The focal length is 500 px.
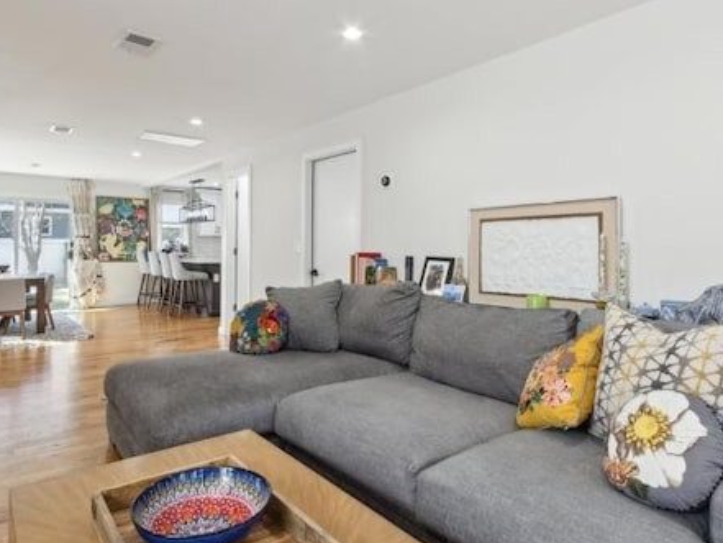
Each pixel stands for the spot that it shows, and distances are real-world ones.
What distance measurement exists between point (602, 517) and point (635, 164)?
1.76m

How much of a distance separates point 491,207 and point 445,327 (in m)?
0.94

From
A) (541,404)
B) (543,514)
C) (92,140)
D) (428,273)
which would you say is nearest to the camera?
(543,514)

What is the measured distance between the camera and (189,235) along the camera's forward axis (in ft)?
32.7

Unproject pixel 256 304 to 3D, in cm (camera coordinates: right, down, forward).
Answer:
(-65, 20, 309)

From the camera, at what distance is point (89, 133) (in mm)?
5224

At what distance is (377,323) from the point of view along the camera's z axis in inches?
115

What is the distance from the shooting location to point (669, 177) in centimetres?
228

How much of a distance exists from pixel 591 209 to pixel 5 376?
4811mm

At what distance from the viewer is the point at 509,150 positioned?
9.78 ft

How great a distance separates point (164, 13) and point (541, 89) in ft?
6.81

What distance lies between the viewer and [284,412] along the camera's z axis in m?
2.30

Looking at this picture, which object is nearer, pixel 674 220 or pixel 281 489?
pixel 281 489

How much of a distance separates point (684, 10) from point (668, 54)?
0.19m

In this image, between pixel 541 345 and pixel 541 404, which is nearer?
pixel 541 404

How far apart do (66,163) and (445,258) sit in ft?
20.7

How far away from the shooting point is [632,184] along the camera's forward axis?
7.95 ft

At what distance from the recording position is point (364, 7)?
2.42 meters

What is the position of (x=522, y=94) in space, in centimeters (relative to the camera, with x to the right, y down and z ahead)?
(95, -105, 290)

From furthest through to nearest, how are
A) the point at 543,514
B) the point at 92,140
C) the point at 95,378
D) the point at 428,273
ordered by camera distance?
the point at 92,140 > the point at 95,378 > the point at 428,273 > the point at 543,514

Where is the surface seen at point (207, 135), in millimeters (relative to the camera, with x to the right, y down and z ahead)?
(-1627, -1443, 5189)

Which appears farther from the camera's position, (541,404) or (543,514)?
(541,404)

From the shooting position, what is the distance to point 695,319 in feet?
6.64
